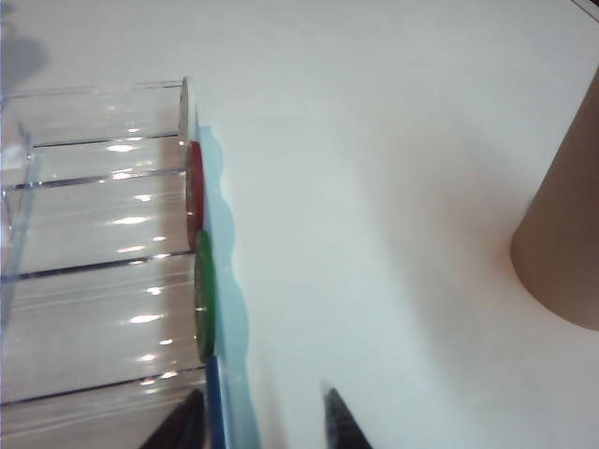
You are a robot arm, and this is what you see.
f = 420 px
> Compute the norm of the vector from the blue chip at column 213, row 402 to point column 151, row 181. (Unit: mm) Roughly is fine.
110 millimeters
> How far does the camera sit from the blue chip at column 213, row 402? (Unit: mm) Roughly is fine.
96 millimeters
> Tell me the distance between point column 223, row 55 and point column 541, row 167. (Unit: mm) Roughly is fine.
181 millimeters
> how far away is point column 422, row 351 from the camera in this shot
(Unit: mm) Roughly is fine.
143 millimeters
